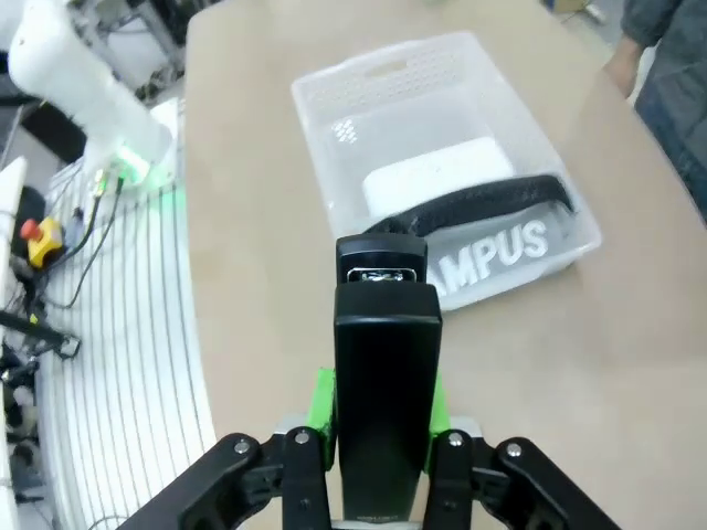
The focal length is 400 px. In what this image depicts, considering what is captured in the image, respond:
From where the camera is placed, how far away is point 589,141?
39.5 centimetres

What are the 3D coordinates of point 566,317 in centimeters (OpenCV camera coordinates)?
(20.1, 4.3, 33.9)

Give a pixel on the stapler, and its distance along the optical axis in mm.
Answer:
(387, 366), 98 mm

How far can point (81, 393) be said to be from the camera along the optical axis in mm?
579

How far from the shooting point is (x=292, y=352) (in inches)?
15.11

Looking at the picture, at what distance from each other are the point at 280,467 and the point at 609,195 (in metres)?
0.43

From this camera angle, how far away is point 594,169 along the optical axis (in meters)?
0.38

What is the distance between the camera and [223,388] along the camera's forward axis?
0.39 meters

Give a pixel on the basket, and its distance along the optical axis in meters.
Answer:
[333,133], 0.466 meters

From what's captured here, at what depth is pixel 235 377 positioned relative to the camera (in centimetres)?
38.7

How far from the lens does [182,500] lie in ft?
0.25

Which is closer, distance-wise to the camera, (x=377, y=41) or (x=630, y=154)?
(x=630, y=154)

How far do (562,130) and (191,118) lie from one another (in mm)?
512

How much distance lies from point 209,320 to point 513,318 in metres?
0.31

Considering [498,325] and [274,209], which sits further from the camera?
[274,209]

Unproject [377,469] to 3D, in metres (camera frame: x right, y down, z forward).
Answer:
(0.007, 0.061, 0.112)

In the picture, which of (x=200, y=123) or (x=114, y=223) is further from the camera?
(x=114, y=223)

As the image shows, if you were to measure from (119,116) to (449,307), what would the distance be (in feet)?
2.13

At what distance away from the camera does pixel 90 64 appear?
1.603 feet
